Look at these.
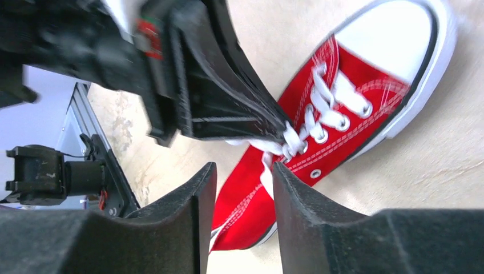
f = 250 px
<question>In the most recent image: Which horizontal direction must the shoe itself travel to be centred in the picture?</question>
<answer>Left.</answer>
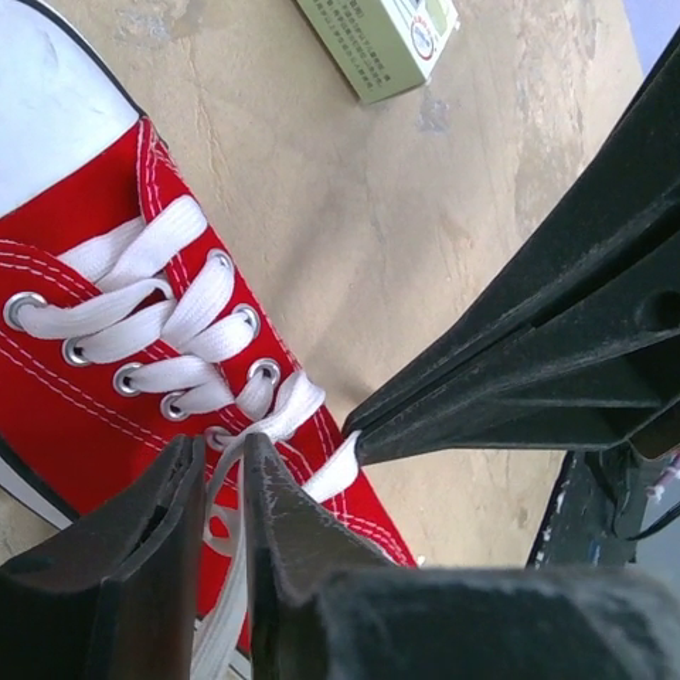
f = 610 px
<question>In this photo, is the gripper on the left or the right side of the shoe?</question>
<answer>Right.</answer>
